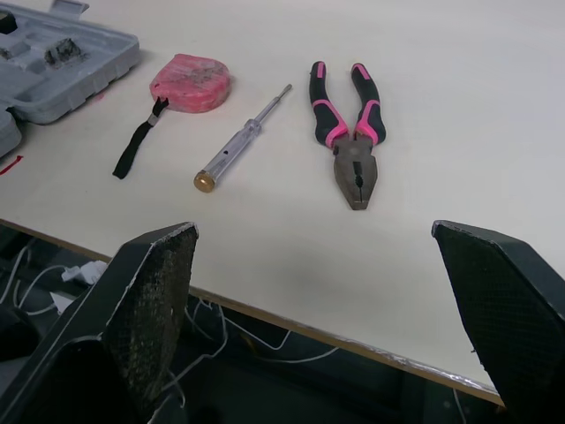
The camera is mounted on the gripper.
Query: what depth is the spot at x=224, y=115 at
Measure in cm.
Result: roughly 27.5 cm
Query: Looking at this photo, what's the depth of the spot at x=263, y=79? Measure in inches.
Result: roughly 12.1 in
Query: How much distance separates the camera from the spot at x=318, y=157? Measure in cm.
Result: roughly 24.1 cm
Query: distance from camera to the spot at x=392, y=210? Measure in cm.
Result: roughly 21.1 cm
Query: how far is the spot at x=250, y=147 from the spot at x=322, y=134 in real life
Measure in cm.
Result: roughly 5.2 cm
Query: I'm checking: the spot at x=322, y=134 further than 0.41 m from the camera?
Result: no
